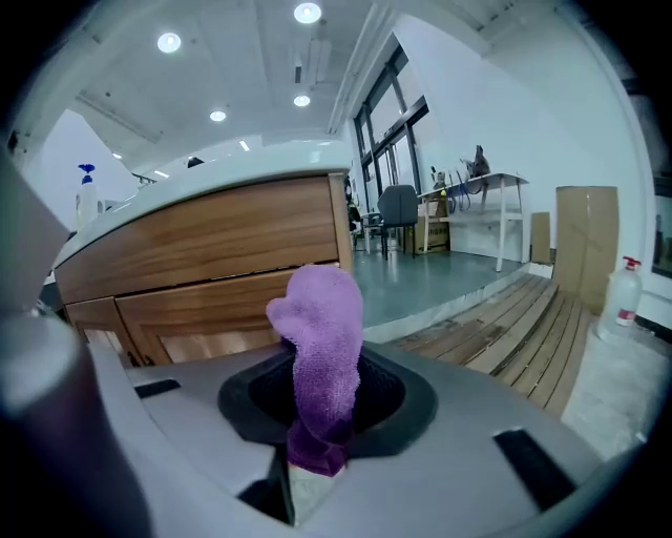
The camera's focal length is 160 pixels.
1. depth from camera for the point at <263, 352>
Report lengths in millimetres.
Roughly 71 millimetres.
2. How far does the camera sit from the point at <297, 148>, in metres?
0.105 metres from the camera.
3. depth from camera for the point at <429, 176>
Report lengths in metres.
It's 2.511 metres away.
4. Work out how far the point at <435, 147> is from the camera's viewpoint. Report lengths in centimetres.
That's 216.4 centimetres.
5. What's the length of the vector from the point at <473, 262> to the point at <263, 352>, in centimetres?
I get 183.4 centimetres.
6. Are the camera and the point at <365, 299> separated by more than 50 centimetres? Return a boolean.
True
